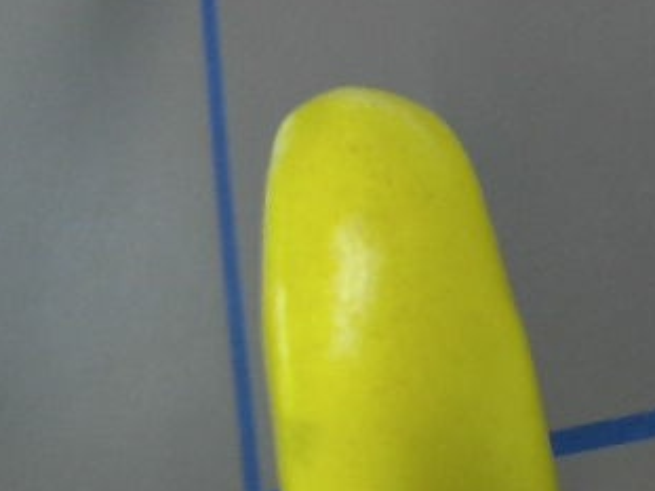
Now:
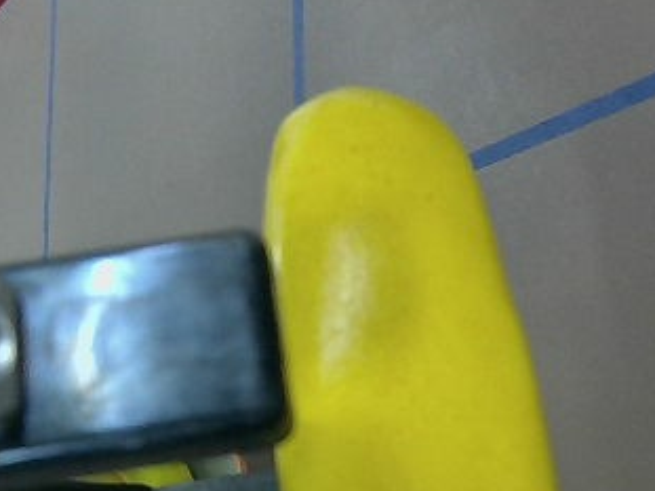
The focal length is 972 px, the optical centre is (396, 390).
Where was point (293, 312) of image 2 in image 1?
moved
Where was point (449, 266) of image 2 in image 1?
moved
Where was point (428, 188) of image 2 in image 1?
moved
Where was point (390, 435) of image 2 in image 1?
moved
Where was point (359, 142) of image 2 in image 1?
moved
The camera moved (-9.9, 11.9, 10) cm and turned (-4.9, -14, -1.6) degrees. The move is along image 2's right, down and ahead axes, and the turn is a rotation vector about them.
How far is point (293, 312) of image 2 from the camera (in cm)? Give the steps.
In image 1: it moved, so can't triangulate
Depth by eye ≈ 10.9 cm
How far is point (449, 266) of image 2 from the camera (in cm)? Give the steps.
In image 1: it moved, so can't triangulate
Depth by eye ≈ 11.4 cm
